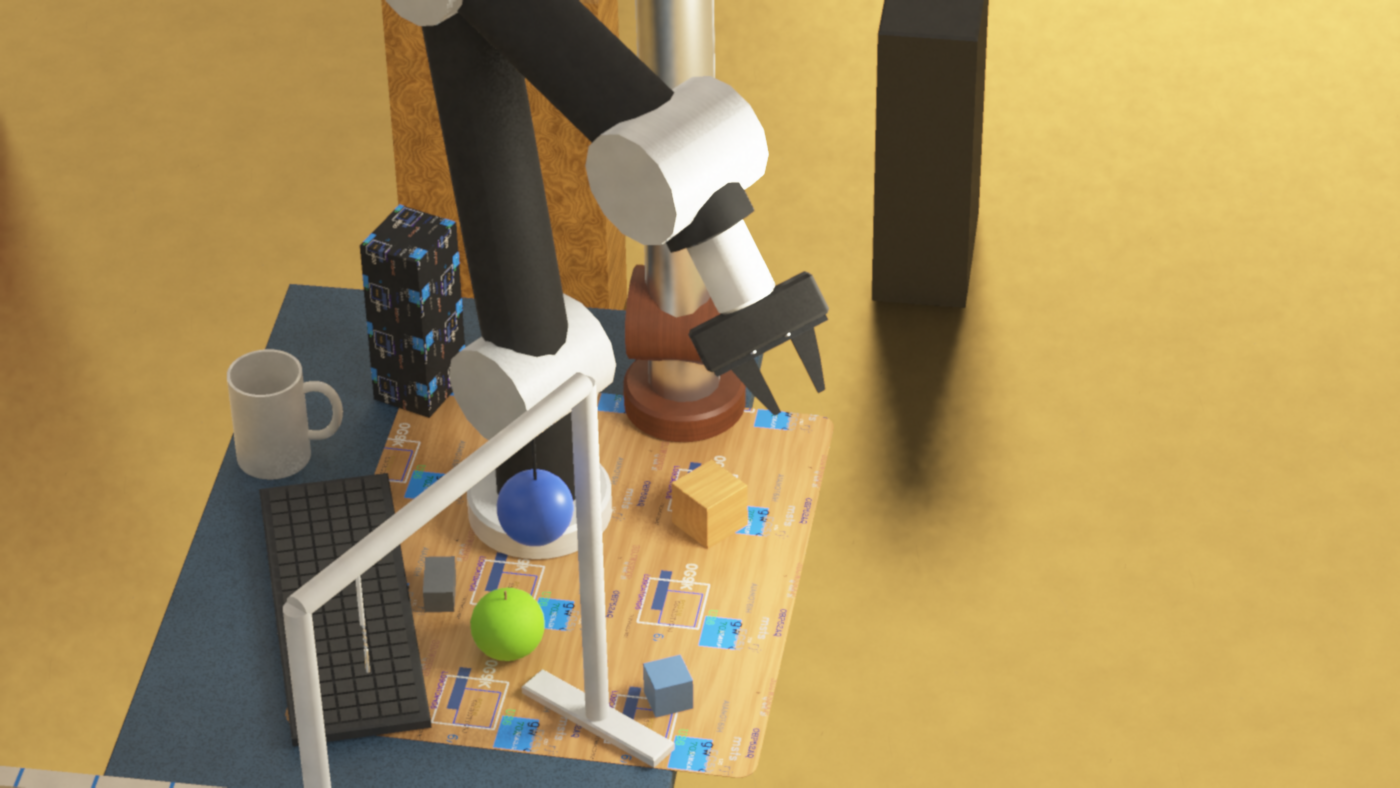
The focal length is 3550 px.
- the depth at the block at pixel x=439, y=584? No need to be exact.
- roughly 11 feet
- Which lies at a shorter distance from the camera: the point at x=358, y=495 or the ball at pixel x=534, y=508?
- the ball at pixel x=534, y=508
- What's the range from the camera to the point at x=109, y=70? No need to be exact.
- roughly 18 feet
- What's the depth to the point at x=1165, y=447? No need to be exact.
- roughly 16 feet
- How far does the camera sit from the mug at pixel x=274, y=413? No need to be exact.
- roughly 12 feet
